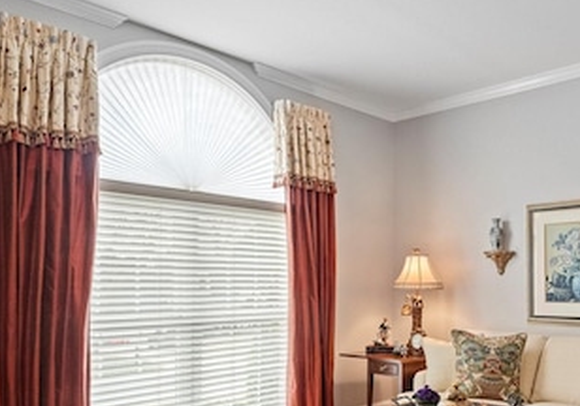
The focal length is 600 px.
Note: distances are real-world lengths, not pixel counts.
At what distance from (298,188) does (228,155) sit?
56 cm

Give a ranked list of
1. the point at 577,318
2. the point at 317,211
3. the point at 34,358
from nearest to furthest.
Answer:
the point at 34,358 → the point at 577,318 → the point at 317,211

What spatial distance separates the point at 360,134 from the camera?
5.40 m

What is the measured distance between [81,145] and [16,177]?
0.40 meters

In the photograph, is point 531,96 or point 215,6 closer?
point 215,6

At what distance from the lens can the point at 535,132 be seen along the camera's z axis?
4.54 metres

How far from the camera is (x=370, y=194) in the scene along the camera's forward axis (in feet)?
17.7

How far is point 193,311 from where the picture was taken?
4.27 m

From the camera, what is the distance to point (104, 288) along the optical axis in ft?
12.8

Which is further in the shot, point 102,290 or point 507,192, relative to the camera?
point 507,192

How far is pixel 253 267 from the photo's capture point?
464cm

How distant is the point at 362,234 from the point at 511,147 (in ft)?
4.81

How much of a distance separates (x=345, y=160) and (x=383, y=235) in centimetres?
77

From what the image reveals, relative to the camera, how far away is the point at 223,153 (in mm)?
4593

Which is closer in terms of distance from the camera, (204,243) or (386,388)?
(204,243)

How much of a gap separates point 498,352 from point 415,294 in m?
1.44

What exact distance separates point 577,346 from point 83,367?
10.2 ft

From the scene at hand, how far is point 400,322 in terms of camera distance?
17.8 feet

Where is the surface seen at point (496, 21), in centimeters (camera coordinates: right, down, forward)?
(127, -111, 367)

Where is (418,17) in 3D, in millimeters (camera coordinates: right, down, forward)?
(794, -1110, 3703)

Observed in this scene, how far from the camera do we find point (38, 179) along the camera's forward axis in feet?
11.7

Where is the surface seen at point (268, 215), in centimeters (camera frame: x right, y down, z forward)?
(-14, 11, 475)

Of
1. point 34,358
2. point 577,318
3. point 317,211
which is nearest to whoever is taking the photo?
point 34,358
